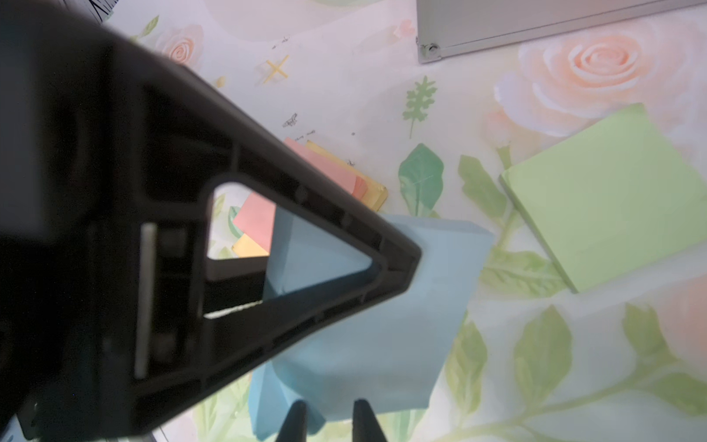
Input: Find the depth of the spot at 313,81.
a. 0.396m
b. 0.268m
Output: b
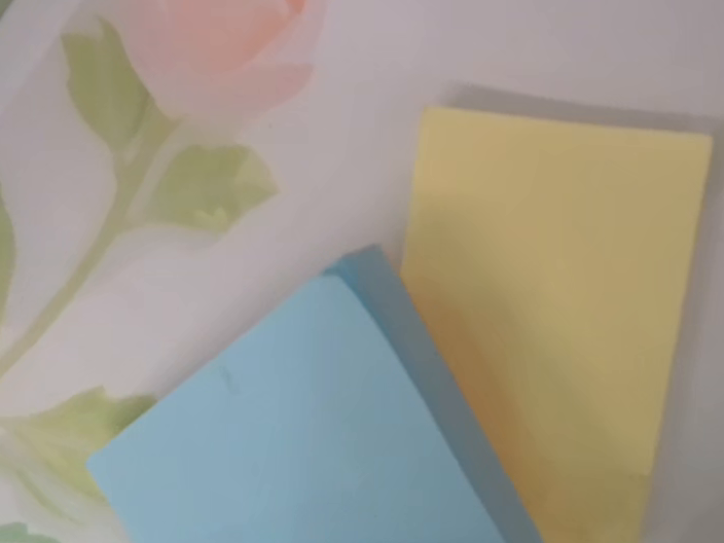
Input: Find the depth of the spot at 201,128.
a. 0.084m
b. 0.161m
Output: b
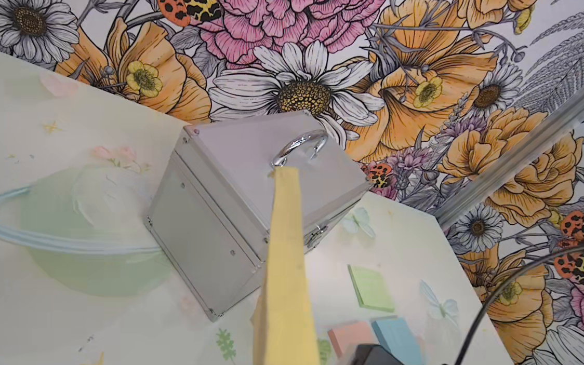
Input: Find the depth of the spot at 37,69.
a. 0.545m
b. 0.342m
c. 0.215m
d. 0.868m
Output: a
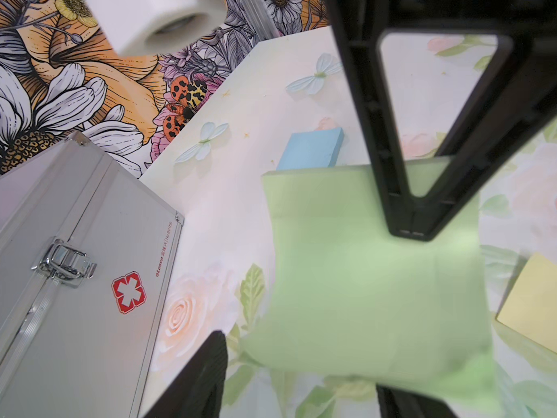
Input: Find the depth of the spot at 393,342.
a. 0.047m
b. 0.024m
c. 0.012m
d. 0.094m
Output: d
